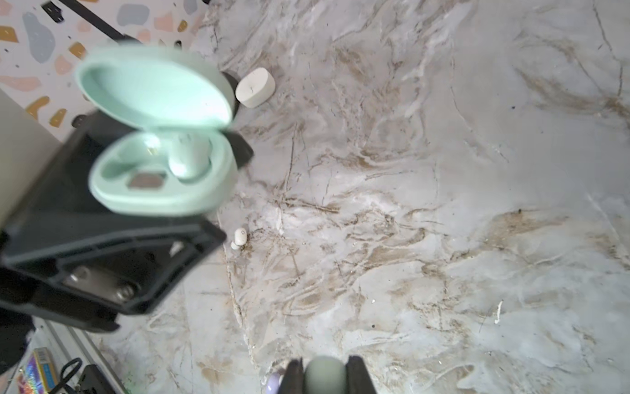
<question>The white closed case at [255, 87] vs point [490, 319], which is nearer the lens?</question>
<answer>point [490, 319]</answer>
<question>Between point [93, 256] and point [190, 393], which is nearer the lens?</question>
<answer>point [93, 256]</answer>
<question>the depth at point [302, 319]?</question>
<answer>13.3 inches</answer>
